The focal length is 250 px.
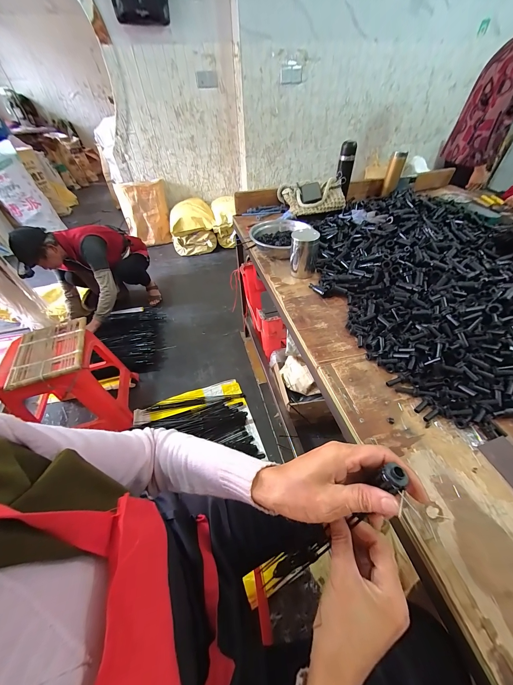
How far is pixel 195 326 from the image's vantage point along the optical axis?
1.655 metres

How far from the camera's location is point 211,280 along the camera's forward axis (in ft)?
7.065

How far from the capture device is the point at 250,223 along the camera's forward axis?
3.337 feet

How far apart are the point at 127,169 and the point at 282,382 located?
231.1cm

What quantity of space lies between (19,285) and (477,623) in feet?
6.405

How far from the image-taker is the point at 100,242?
1.460 metres

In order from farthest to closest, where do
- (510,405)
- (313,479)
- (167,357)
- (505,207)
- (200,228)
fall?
(200,228) → (167,357) → (505,207) → (510,405) → (313,479)

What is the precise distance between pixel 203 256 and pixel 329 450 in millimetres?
2294

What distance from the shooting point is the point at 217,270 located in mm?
2218

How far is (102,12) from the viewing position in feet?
5.411

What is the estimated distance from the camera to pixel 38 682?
0.445ft

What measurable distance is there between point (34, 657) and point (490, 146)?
7.721ft

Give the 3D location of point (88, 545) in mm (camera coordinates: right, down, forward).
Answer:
(-125, 151, 183)

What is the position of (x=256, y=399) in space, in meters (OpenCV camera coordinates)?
(0.001, 0.301, 1.302)

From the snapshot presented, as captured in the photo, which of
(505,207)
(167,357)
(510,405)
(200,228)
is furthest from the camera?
(200,228)

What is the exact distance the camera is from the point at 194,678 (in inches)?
10.94

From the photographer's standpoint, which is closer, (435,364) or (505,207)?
(435,364)

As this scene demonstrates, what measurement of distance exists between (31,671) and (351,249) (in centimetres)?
91.3

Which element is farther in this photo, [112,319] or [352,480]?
[112,319]

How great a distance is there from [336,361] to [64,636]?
0.493 meters

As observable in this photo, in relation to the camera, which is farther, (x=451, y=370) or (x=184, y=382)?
(x=184, y=382)

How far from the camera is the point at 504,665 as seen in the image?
9.77 inches

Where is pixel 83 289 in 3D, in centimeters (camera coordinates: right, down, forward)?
(-112.0, -34.6, 159.5)
